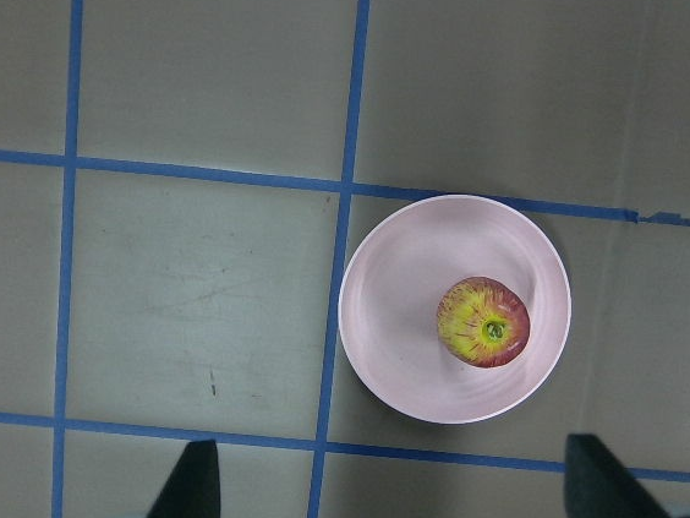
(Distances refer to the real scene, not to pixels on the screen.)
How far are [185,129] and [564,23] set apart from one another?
336mm

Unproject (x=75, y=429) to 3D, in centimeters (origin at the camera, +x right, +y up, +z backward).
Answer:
(-24.9, -15.7, -52.7)

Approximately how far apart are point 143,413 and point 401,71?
0.385 metres

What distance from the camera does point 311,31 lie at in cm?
47.5

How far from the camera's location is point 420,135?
489 millimetres

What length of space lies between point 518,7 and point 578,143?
0.127 m

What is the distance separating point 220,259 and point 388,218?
15.4cm

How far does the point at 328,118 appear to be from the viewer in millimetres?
486

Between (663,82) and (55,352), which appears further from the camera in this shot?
(55,352)

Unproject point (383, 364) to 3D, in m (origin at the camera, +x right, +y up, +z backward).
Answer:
(0.035, -0.094, -0.509)

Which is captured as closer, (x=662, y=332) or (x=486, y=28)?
(x=486, y=28)

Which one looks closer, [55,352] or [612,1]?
[612,1]

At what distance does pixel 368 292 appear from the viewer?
1.648ft

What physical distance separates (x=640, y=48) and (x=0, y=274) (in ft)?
1.947

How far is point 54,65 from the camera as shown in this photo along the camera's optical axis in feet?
1.568

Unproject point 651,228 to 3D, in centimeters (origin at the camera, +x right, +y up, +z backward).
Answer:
(27.2, 2.7, -50.1)

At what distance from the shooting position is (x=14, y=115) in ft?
1.588

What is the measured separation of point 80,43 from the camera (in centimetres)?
47.6

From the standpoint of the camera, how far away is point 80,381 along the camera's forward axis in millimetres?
520

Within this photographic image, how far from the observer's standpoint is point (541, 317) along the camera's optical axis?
1.642 ft

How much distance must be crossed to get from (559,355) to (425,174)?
0.637 ft
